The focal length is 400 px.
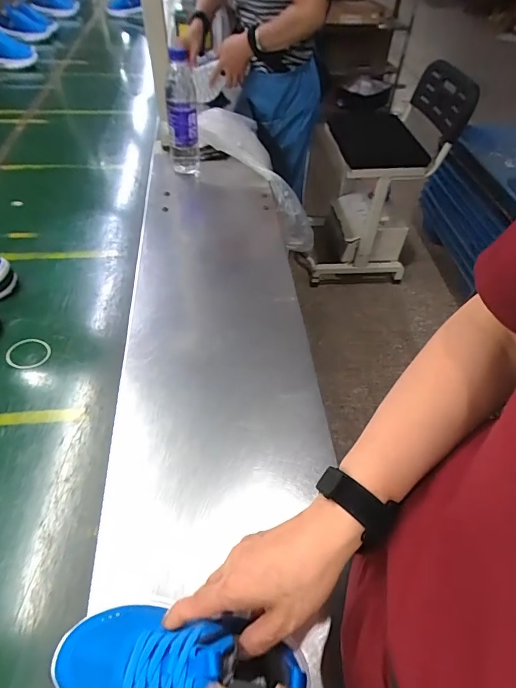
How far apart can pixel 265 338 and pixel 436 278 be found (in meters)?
1.46

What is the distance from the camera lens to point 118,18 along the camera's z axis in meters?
1.63

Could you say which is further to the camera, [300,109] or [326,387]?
[326,387]

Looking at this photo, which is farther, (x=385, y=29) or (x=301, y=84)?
(x=385, y=29)

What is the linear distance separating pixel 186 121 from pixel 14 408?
623 mm

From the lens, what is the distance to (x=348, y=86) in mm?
2338

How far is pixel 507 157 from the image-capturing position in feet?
4.93

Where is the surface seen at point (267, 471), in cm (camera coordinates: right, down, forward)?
(1.2, 15.2, 47.2)

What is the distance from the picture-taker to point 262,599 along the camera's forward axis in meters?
0.27

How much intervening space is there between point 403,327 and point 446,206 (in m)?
0.48

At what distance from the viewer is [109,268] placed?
71.1 cm

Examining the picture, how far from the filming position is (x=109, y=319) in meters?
0.63

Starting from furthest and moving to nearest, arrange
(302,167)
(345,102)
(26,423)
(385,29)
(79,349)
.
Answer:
(345,102) → (385,29) → (302,167) → (79,349) → (26,423)

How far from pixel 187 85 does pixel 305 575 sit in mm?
840

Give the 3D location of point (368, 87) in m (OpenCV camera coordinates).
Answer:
(0.680, -1.577, 2.438)

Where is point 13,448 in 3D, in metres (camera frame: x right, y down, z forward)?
(-0.302, 0.129, 0.491)

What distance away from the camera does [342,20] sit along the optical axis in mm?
1844

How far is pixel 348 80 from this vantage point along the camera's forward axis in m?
2.38

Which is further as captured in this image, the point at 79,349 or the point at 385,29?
the point at 385,29

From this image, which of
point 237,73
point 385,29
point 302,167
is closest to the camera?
point 237,73

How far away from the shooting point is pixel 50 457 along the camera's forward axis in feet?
1.58

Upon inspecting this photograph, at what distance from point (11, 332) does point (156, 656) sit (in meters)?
0.51

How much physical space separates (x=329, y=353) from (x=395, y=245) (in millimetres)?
565
